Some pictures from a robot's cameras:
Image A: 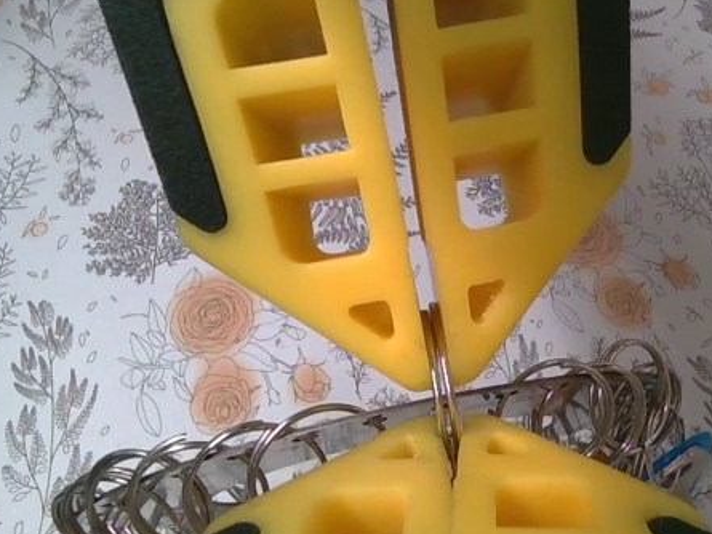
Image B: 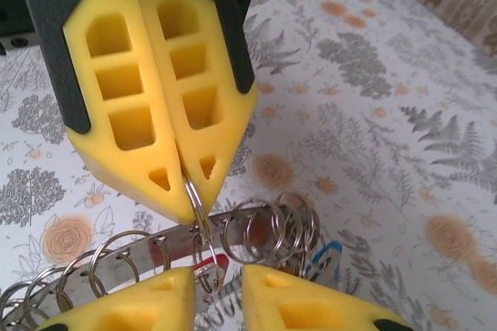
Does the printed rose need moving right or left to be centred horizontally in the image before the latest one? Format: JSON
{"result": "right"}

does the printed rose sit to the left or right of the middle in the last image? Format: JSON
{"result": "left"}

